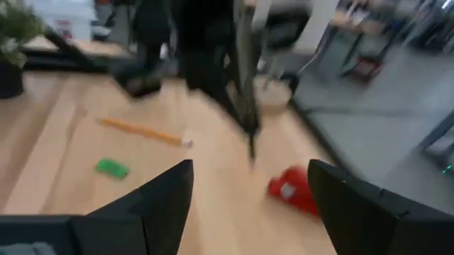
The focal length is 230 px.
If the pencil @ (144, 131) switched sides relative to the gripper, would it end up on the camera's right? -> yes
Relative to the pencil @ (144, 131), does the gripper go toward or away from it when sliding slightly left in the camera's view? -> toward
